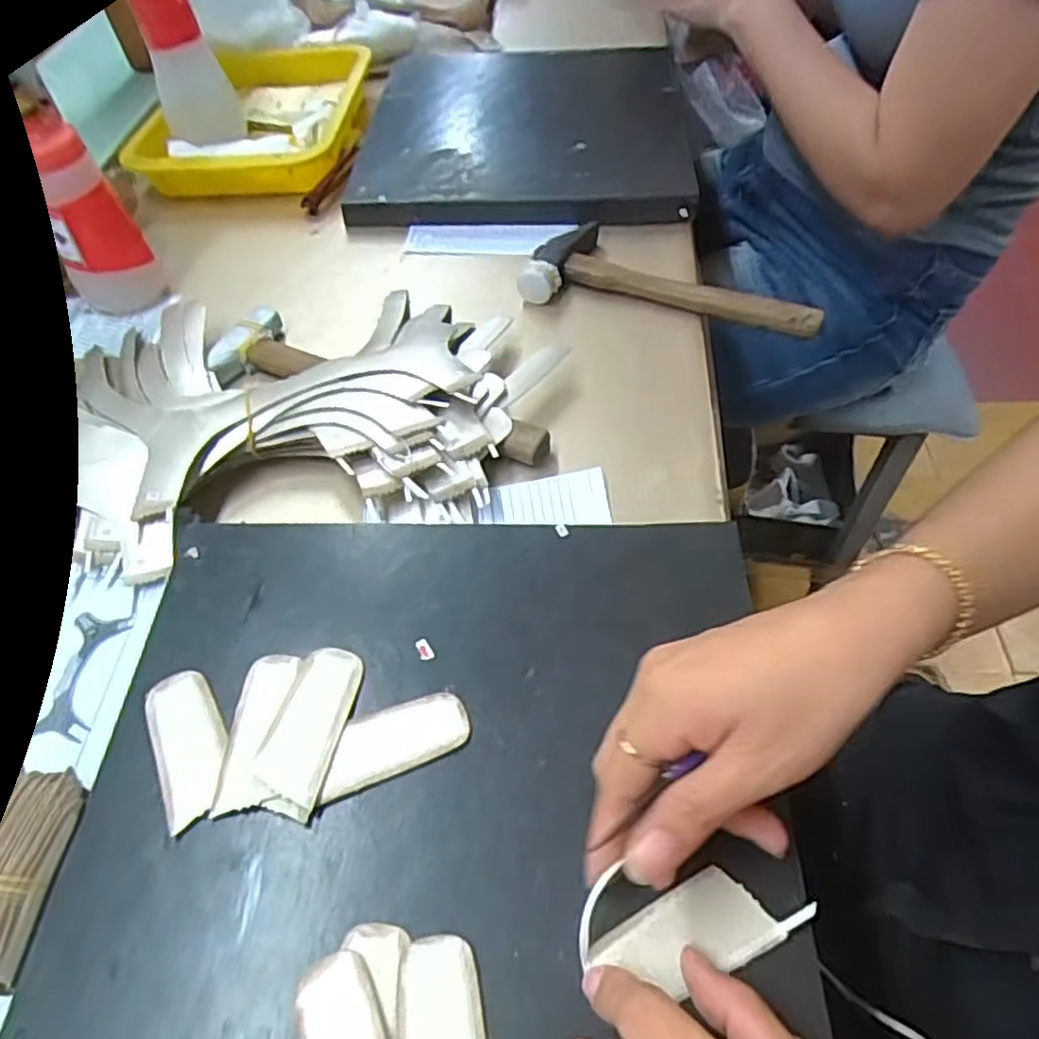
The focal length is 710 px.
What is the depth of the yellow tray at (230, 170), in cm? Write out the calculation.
Edges: (132, 135), (363, 129)
Real size across the line of sight ≈ 23.2 cm
Apparent size = √((363 − 132)² + (135 − 129)²) = 231 px
Depth = focal length × real size ÷ apparent size = 710 × 23.2 ÷ 231 = 71.3 cm
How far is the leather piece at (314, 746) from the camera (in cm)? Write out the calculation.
Edges: (336, 648), (275, 812)
Real size across the line of sight ≈ 8.0 cm
Apparent size = √((336 − 275)² + (812 − 648)²) = 175 px
Depth = focal length × real size ÷ apparent size = 710 × 8.0 ÷ 175 = 32.5 cm
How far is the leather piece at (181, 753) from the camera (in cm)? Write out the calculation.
Edges: (175, 673), (205, 816)
Real size across the line of sight ≈ 6.6 cm
Apparent size = √((205 − 175)² + (816 − 673)²) = 146 px
Depth = focal length × real size ÷ apparent size = 710 × 6.6 ÷ 146 = 32.1 cm
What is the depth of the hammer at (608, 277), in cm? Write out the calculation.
Edges: (517, 281), (823, 316)
Real size across the line of sight ≈ 23.4 cm
Apparent size = √((823 − 517)² + (316 − 281)²) = 308 px
Depth = focal length × real size ÷ apparent size = 710 × 23.4 ÷ 308 = 53.9 cm
